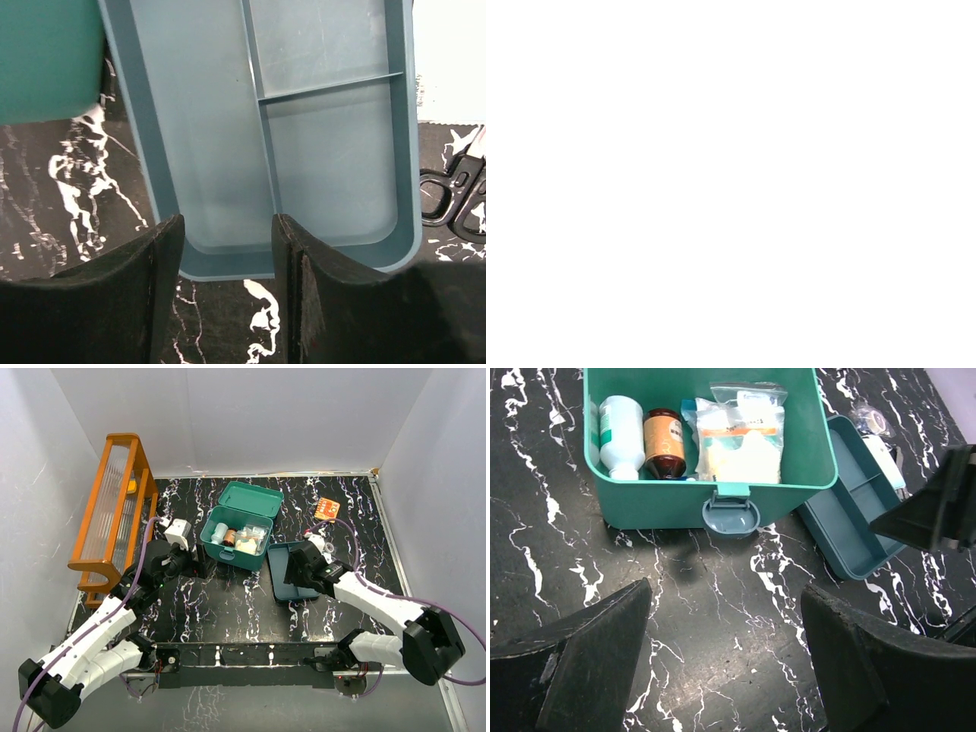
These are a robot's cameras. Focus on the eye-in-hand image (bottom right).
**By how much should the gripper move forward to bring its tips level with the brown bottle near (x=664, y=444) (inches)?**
Still 8.1 inches.

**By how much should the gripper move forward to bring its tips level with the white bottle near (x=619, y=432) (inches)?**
Still 8.0 inches.

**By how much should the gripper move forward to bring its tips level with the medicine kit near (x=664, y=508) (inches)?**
Still 4.7 inches.

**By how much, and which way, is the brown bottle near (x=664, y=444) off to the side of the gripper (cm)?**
I'd say 6.6 centimeters to the left.

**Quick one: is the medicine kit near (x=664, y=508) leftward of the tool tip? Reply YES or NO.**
YES

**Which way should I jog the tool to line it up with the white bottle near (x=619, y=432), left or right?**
Left, as far as I can tell.

